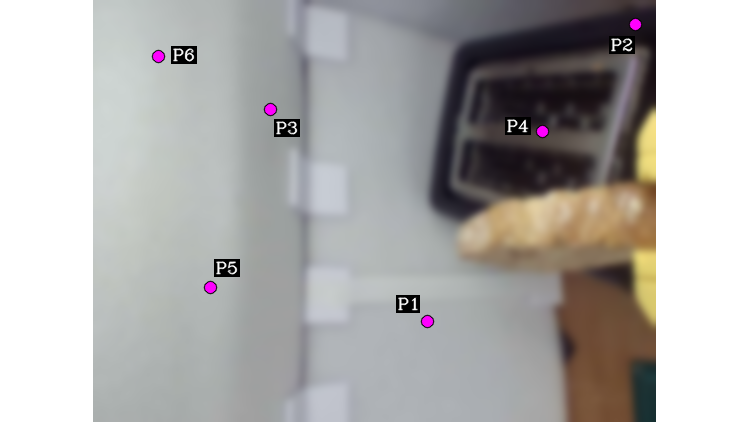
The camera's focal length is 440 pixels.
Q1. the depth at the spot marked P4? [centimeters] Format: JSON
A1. {"value_cm": 46.3}

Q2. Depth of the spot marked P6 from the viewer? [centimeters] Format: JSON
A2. {"value_cm": 44.8}

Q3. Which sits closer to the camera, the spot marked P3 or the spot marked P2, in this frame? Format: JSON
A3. {"value": "spot marked P2"}

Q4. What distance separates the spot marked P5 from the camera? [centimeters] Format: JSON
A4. {"value_cm": 43.9}

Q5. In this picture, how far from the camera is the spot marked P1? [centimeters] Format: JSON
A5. {"value_cm": 64.8}

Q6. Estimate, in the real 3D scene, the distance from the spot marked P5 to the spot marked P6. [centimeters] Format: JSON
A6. {"value_cm": 22.8}

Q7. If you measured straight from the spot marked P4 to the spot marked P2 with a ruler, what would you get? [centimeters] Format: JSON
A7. {"value_cm": 12.8}

